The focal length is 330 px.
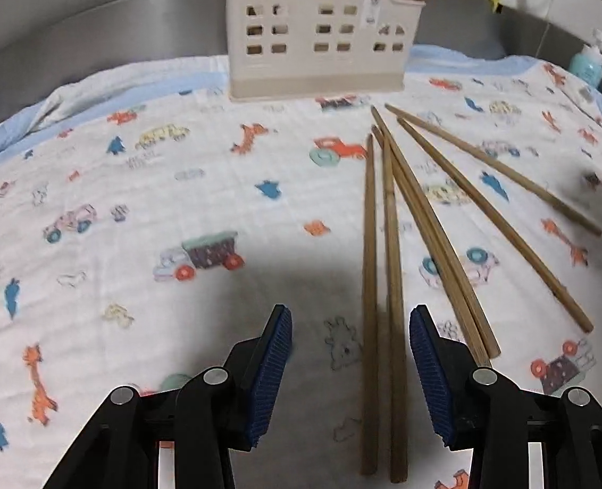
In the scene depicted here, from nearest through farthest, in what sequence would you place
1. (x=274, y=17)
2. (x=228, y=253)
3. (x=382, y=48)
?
1. (x=228, y=253)
2. (x=274, y=17)
3. (x=382, y=48)

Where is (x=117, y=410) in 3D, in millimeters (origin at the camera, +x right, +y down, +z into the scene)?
(-48, 42, 66)

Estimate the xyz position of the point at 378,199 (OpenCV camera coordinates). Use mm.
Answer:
(52, -31, 216)

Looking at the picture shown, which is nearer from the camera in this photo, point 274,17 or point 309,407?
point 309,407

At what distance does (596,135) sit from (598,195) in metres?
0.19

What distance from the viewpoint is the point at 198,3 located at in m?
0.28

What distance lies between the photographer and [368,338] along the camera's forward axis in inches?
6.18

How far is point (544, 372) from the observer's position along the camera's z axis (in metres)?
0.14

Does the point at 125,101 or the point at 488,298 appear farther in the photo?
the point at 125,101

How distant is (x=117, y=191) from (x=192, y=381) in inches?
7.59

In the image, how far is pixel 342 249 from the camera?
7.52 inches

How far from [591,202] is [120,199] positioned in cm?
41.3

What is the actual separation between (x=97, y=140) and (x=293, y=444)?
0.30 meters

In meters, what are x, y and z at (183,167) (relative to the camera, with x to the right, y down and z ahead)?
(-0.091, -0.057, 0.233)

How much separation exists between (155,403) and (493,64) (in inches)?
24.37

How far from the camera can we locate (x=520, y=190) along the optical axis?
9.00 inches

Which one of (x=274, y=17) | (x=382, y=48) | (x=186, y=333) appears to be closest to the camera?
(x=186, y=333)

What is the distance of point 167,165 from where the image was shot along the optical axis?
0.772 feet

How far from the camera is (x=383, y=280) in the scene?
0.18 metres

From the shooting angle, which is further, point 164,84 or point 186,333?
point 164,84

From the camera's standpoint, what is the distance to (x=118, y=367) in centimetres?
14.3

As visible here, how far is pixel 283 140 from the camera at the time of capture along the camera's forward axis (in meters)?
0.26

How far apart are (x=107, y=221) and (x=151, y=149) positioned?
0.08 meters
